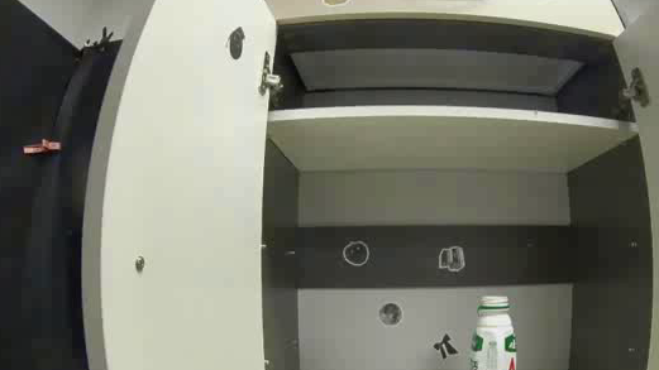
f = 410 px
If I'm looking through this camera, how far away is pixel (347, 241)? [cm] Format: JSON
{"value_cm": 67.7}
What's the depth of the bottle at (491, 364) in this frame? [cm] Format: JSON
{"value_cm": 42.8}
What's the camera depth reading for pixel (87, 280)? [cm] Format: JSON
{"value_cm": 18.3}
